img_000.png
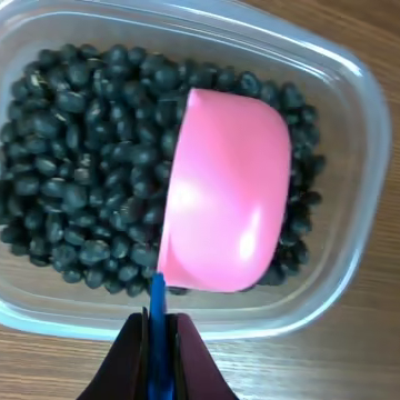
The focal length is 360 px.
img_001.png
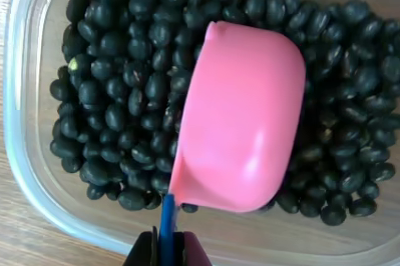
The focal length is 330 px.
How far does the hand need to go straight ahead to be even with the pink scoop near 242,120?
Estimated 1.2 inches.
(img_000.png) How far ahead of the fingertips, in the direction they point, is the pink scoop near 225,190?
About 1.2 inches.
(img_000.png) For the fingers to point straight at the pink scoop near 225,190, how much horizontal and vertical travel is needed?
0.8 inches right and 1.1 inches up should do it.
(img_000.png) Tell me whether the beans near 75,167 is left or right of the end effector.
Pretty sure it's left.
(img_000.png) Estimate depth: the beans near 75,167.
It's about 5.4 inches away.
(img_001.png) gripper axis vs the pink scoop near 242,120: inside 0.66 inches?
No
